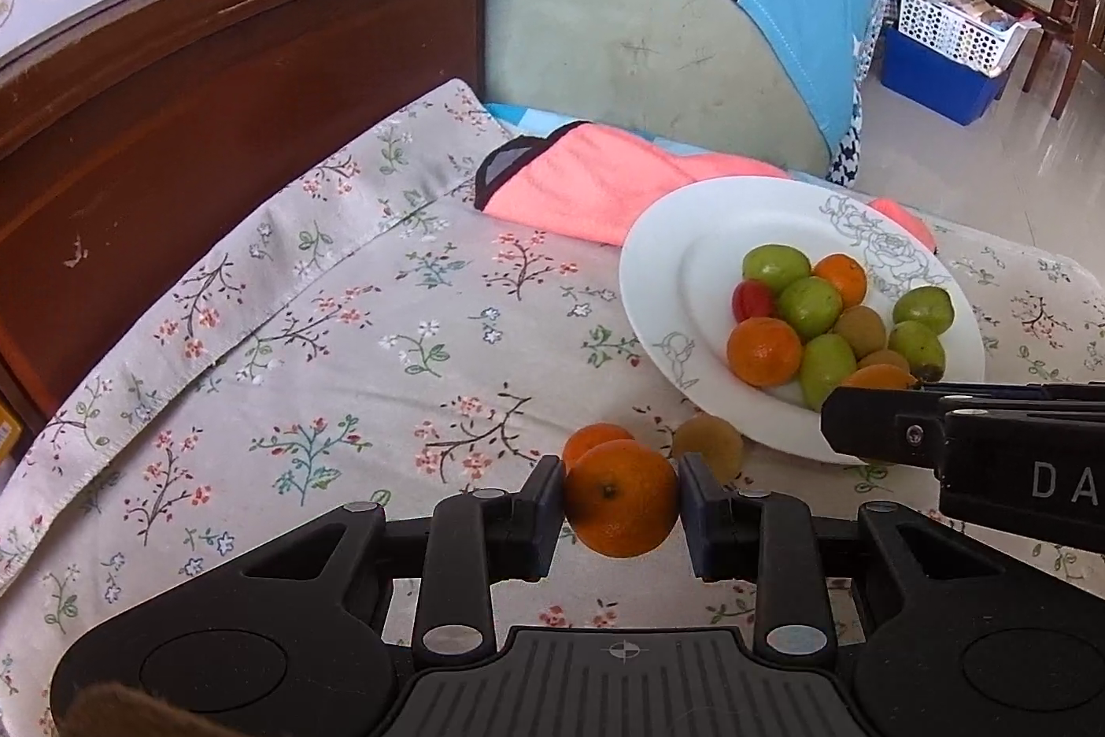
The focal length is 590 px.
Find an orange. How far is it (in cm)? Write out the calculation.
Position in the image: (623, 488)
Opposite edges: (621, 440), (621, 557)
Apparent size = 557 - 440 = 117 px
True size ≈ 2.9 cm
Depth = focal length * true size / apparent size = 590 * 2.9 / 117 = 14.6 cm
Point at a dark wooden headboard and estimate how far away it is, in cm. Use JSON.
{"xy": [151, 125], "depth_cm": 20.4}
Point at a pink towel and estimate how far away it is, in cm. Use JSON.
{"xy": [579, 182], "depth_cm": 33.8}
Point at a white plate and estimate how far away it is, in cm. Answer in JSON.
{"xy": [685, 253], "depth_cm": 31.1}
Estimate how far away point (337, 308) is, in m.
0.28
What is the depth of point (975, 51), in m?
1.32
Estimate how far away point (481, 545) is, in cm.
8.5
